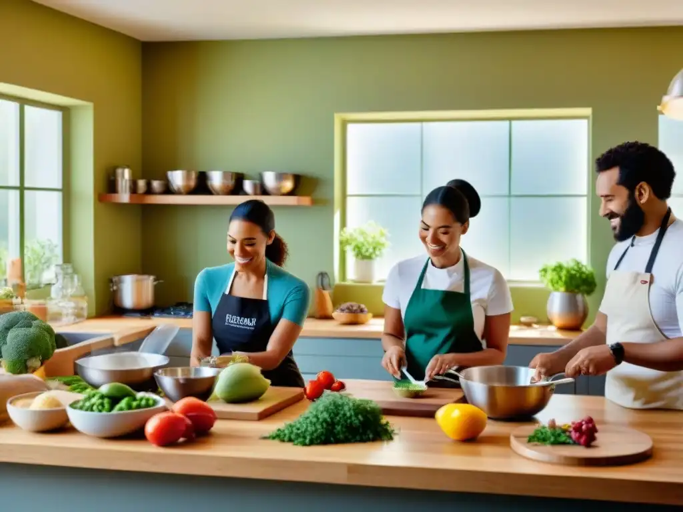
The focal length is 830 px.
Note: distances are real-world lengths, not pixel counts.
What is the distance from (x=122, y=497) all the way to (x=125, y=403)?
0.24 m

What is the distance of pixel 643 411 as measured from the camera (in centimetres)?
259

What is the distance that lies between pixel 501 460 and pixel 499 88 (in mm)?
3495

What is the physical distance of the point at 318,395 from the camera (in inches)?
105

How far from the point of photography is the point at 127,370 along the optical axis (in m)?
2.63

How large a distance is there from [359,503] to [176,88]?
4.09 m

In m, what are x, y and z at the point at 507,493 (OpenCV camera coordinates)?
(0.38, 0.54, 1.91)

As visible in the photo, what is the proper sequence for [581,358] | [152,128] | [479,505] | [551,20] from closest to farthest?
[479,505]
[581,358]
[551,20]
[152,128]

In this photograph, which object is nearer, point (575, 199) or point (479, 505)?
point (479, 505)

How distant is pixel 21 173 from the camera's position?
15.5ft

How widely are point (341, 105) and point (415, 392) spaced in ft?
9.99

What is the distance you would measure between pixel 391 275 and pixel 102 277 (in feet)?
8.78

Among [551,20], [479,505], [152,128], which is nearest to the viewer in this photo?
[479,505]

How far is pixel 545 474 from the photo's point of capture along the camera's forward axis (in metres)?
1.89

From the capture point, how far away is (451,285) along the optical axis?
303 cm

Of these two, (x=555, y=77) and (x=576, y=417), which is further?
(x=555, y=77)

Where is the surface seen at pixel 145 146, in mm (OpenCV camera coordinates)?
(-1329, -745, 5645)

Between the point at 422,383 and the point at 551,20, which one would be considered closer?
the point at 422,383

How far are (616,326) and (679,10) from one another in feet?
8.29

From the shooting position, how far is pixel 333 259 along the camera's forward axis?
5.39 m

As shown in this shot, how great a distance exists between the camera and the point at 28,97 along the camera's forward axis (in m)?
4.68

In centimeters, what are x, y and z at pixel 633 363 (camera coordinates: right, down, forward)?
(88, 32, 252)

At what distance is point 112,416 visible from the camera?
2.18 meters
